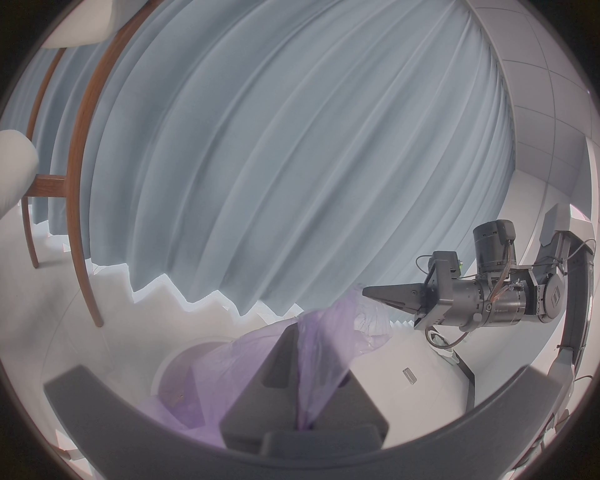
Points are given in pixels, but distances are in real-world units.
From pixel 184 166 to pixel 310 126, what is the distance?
358 millimetres

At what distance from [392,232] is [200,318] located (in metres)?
0.79

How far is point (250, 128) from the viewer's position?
318 mm

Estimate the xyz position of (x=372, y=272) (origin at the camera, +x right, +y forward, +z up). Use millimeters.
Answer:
(359, 749, -159)

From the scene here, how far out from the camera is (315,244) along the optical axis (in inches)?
21.98

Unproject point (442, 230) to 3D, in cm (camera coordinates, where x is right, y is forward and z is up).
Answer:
(87.5, 78.5, 6.1)

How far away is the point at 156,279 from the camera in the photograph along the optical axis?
1.494 feet

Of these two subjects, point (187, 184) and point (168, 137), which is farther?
point (187, 184)

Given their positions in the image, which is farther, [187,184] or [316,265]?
[316,265]

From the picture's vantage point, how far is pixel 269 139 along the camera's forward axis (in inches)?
13.16

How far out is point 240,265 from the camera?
0.52 meters

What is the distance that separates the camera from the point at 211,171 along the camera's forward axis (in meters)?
0.36

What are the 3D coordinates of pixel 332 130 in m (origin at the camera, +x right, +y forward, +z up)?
(0.091, 0.394, 0.306)

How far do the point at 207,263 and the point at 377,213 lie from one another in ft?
2.07

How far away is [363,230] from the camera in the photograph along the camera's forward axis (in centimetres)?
62.4

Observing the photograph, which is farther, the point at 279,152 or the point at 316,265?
the point at 316,265

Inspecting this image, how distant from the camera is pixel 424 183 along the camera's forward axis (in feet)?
1.79

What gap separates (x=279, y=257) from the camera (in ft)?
1.55

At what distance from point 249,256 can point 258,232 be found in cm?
8.6

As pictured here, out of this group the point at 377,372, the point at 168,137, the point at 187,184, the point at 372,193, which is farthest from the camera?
the point at 377,372

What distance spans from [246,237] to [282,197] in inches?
6.76

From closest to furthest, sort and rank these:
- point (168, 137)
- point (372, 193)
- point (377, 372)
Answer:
1. point (168, 137)
2. point (372, 193)
3. point (377, 372)

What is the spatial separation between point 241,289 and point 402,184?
73.8cm
